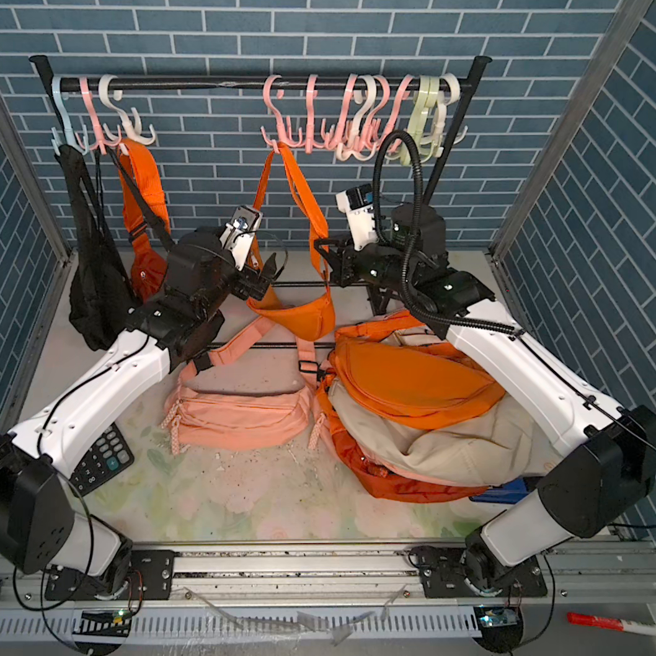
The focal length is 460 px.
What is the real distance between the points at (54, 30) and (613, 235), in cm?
111.5
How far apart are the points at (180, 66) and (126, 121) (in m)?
0.251
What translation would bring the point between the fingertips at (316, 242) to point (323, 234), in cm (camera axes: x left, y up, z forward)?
-0.9, 1.1, -2.1
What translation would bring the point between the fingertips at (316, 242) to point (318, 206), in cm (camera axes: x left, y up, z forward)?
0.0, 5.6, -2.9
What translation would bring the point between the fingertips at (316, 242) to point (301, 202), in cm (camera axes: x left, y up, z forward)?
2.8, 6.0, -4.0
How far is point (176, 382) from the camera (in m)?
0.932
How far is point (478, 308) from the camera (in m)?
0.547
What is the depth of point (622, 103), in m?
0.853
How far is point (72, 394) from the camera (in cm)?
47.9
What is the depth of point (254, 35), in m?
0.850
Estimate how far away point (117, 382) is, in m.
0.498
